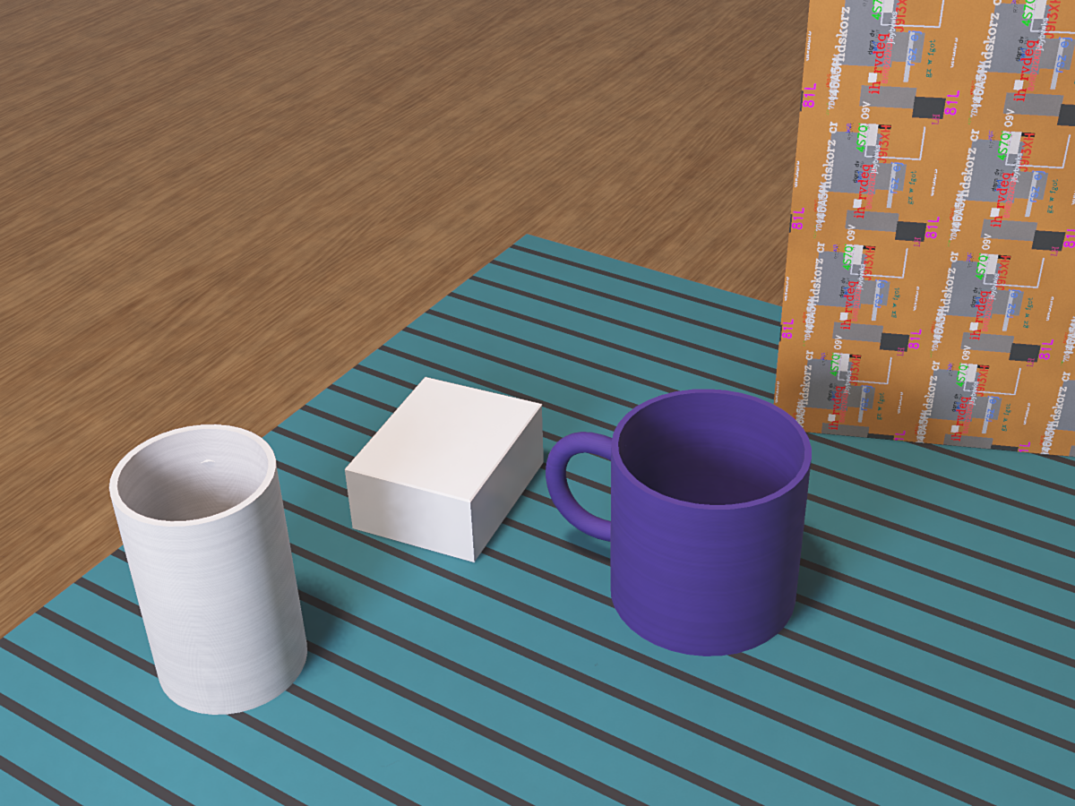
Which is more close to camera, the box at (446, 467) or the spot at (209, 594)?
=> the spot at (209, 594)
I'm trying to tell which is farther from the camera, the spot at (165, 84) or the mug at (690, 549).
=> the spot at (165, 84)
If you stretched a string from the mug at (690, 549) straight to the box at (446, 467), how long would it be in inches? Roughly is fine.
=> 6 inches
